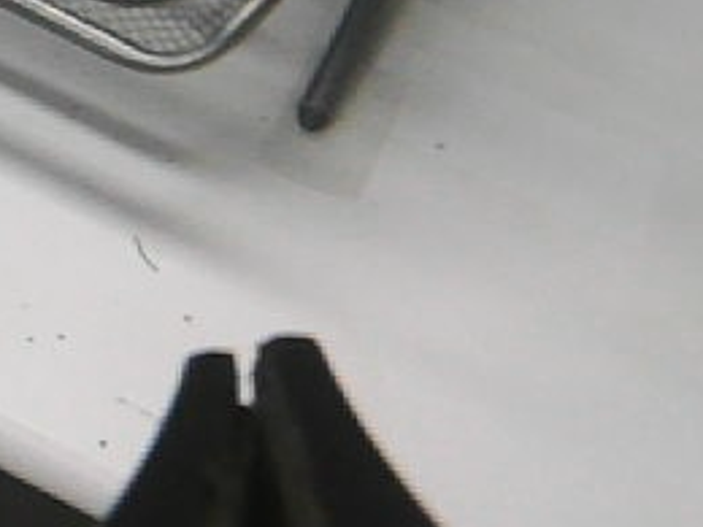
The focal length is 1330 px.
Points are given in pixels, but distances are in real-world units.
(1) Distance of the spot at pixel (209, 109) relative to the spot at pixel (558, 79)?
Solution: It's about 10.1 centimeters.
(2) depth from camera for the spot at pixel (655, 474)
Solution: 35.1 centimeters, roughly.
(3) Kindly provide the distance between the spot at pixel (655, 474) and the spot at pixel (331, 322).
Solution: approx 8.8 centimeters
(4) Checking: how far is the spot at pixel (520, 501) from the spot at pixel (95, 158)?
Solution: Around 13.9 centimeters, point to point.
